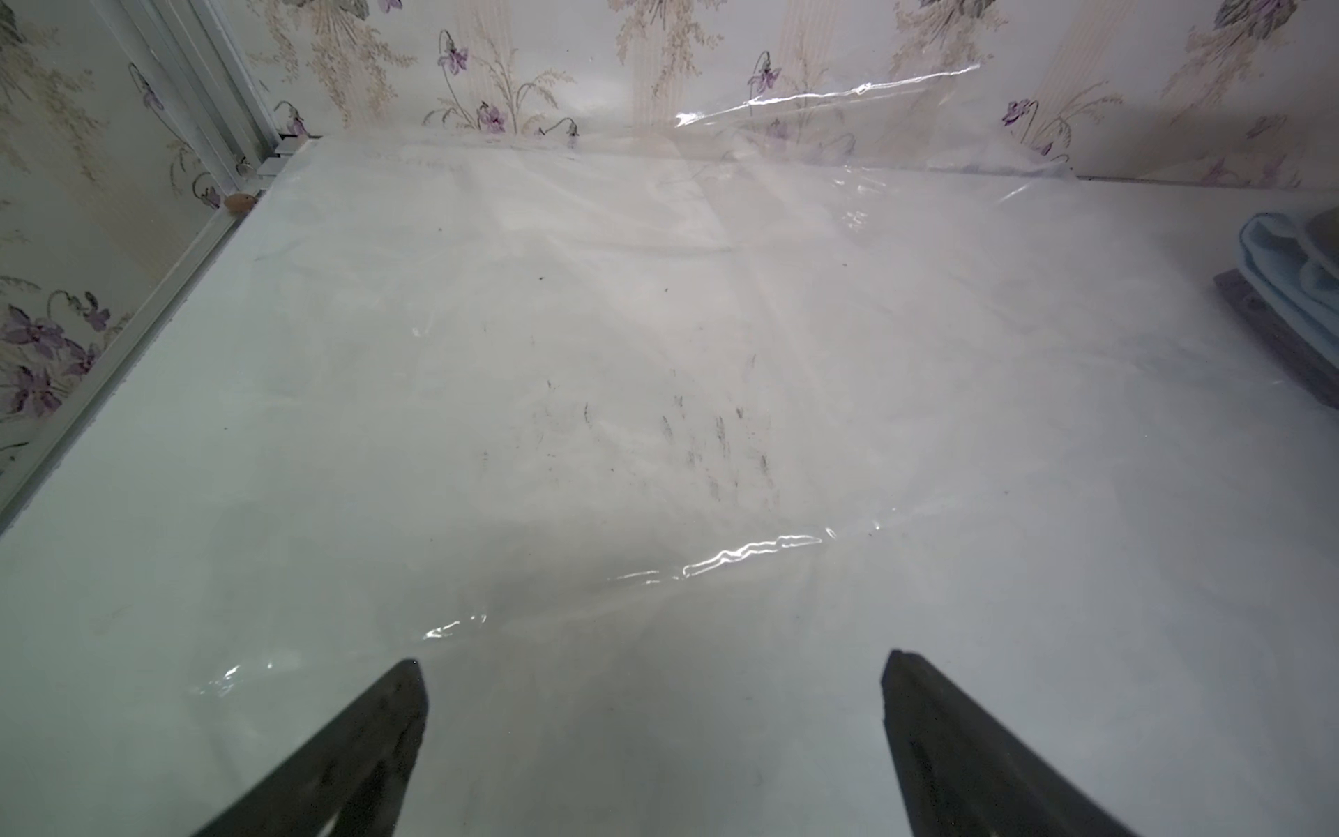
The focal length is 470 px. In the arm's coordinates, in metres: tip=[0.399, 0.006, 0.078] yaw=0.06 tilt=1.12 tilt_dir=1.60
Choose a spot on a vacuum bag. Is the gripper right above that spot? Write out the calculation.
Vacuum bag: pixel (723, 326)
Spot straight below the gripper: (652, 720)
Offset right in the picture ~ 0.039 m
Offset up in the picture ~ 0.175 m
Picture right, in the arm's axes = (cos(yaw), sin(yaw)) = (cos(0.06), sin(0.06)) = (0.998, 0.060)
Picture up, in the arm's axes = (-sin(yaw), cos(yaw)) = (-0.060, 0.998)
Move = offset right * picture right + offset up * picture up = 0.039 * (0.998, 0.060) + 0.175 * (-0.060, 0.998) = (0.028, 0.177) m
Target = tip + move = (0.399, 0.006) + (0.028, 0.177) = (0.427, 0.183) m
Distance to move = sqrt(0.028**2 + 0.177**2) = 0.179 m
Lined up (within 0.02 m)? 0.179 >= 0.02, so no
